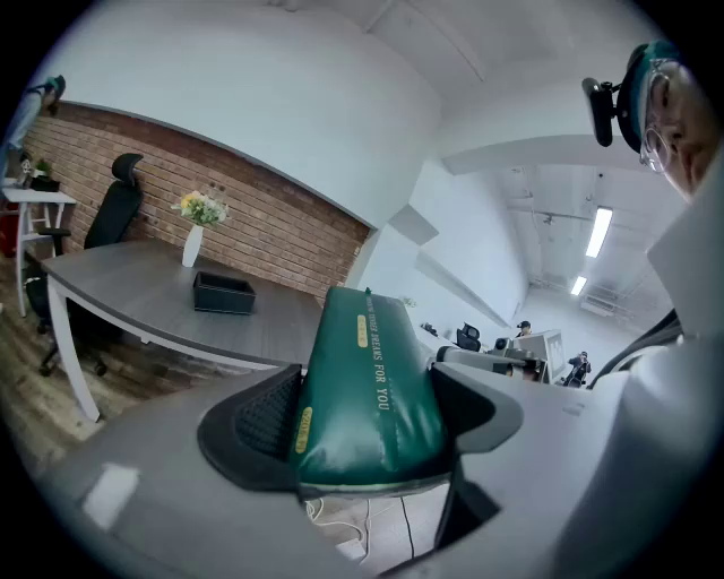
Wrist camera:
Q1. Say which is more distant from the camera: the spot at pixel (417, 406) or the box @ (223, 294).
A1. box @ (223, 294)

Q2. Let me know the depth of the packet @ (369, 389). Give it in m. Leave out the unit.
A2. 0.073

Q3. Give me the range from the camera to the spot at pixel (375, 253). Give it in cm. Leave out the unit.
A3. 120.4

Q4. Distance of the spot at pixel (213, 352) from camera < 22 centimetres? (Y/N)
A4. N

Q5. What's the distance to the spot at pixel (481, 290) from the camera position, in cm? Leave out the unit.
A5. 230.0

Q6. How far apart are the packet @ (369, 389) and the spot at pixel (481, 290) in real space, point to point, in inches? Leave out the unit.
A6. 112.2

